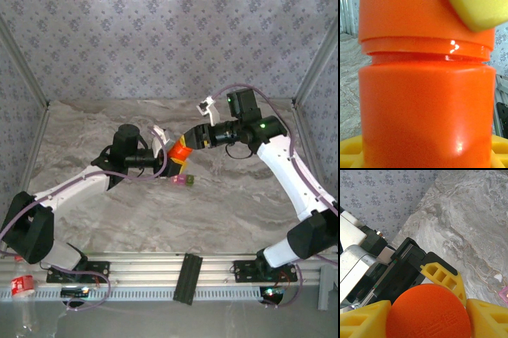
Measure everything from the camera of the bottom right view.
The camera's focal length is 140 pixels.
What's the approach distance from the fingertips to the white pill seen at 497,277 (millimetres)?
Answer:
The white pill seen at 497,277: 222 mm.
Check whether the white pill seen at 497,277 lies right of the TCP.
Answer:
yes
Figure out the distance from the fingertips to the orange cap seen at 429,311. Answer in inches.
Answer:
0.6 in from the fingertips.
